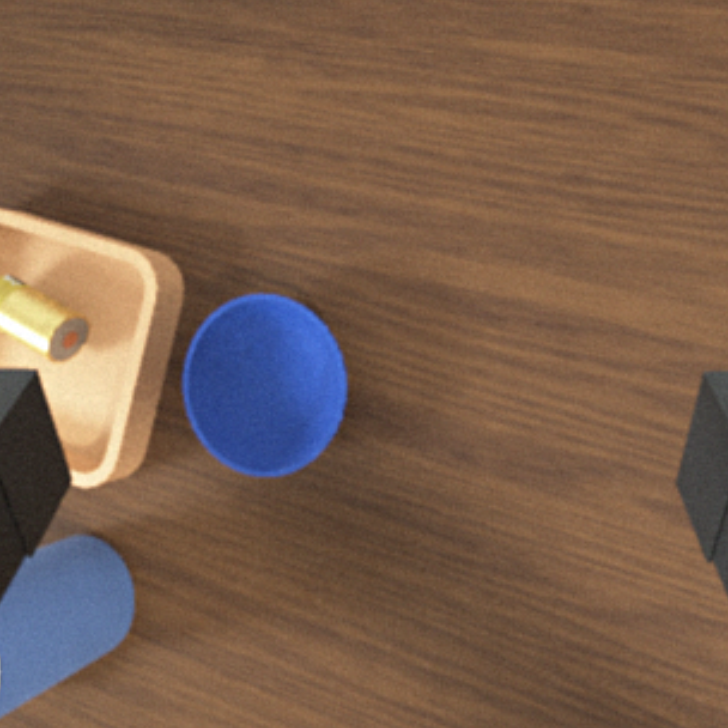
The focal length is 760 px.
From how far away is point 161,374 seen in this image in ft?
1.558

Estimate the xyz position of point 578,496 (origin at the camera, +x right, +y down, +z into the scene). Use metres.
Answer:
(0.110, 0.067, 0.390)

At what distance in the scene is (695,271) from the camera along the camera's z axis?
0.362m

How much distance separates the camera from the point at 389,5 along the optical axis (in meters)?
0.411

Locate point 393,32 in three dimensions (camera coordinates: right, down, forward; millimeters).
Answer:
(17, -186, 411)

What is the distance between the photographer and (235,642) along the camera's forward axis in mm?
469

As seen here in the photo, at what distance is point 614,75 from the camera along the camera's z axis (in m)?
0.369

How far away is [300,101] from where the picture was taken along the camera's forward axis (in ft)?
1.424

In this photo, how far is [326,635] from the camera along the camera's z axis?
1.466 feet

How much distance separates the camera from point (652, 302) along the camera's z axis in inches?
14.58
